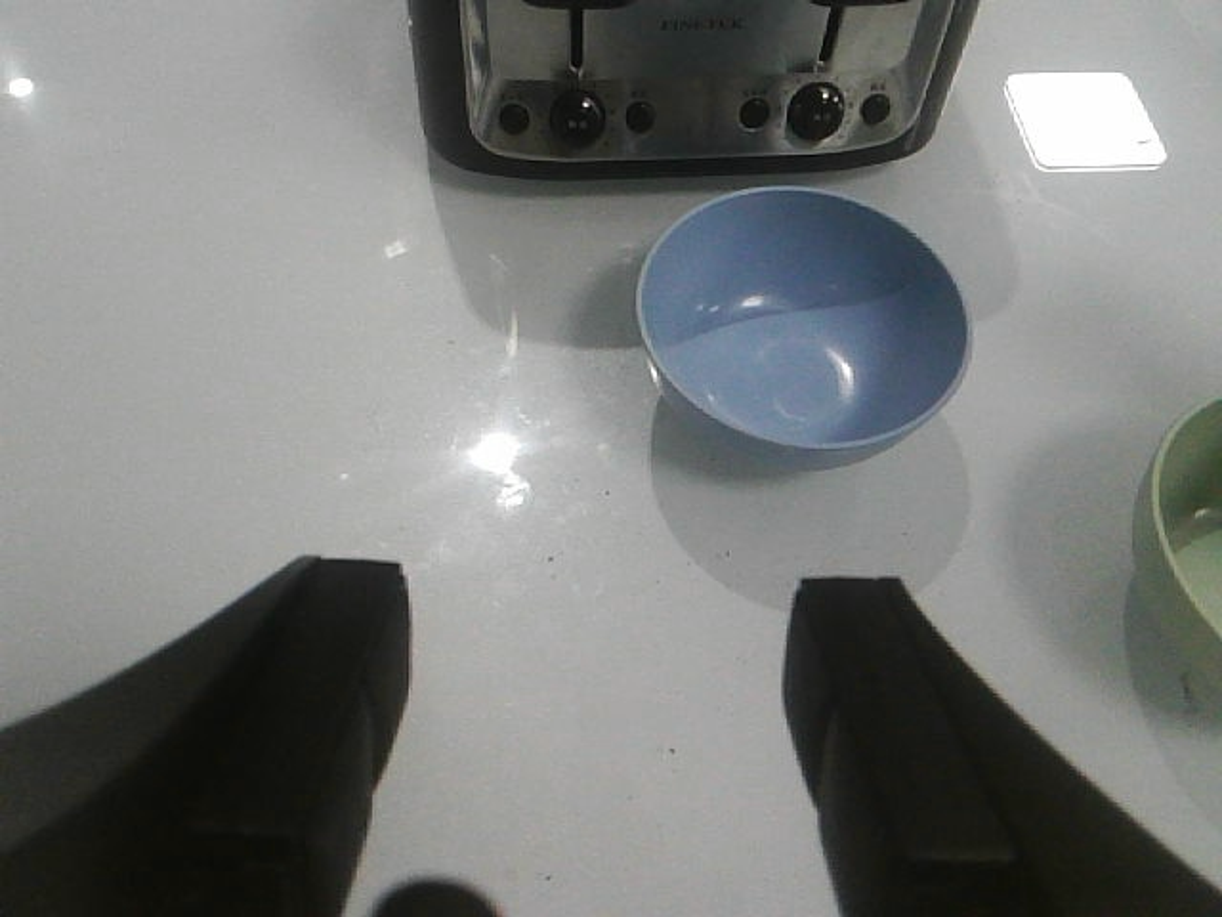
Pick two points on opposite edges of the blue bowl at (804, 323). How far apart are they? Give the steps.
Real size ≈ 13.3 cm
Opposite edges: (646, 262), (960, 376)
Apparent size = √((960 - 646)² + (376 - 262)²) = 334 px
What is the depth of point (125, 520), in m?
0.383
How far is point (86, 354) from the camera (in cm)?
42.7
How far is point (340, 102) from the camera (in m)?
0.526
